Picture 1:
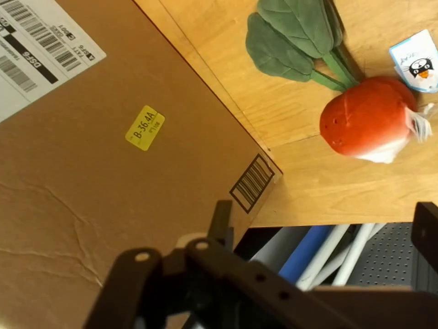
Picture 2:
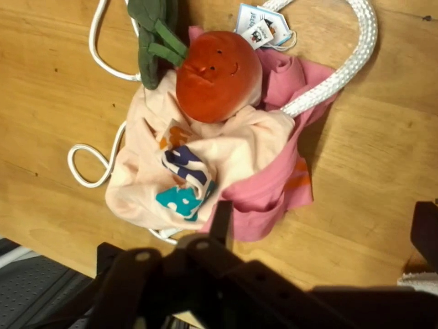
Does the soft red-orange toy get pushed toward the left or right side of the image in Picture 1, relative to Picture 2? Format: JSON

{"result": "right"}

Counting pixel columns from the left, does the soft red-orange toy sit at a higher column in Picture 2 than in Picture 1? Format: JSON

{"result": "no"}

